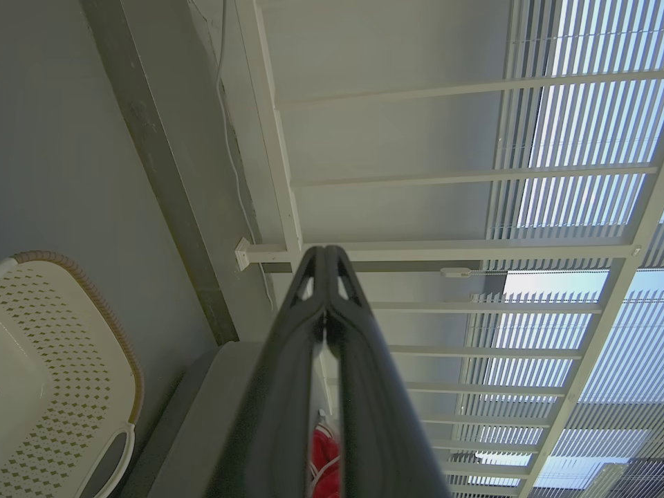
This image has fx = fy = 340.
viewer distance to the basket at [70, 325] - 0.41 m
pixel [651, 334] depth estimate - 1.16 m
pixel [449, 251] depth - 0.87 m
depth at pixel [478, 247] - 0.86 m
pixel [43, 21] compared to pixel [610, 460], nearer - Pixel [43, 21]
distance from the basket at [70, 325] to pixel [60, 212] - 0.19 m
pixel [610, 460] ↔ pixel [43, 21] distance - 2.43 m
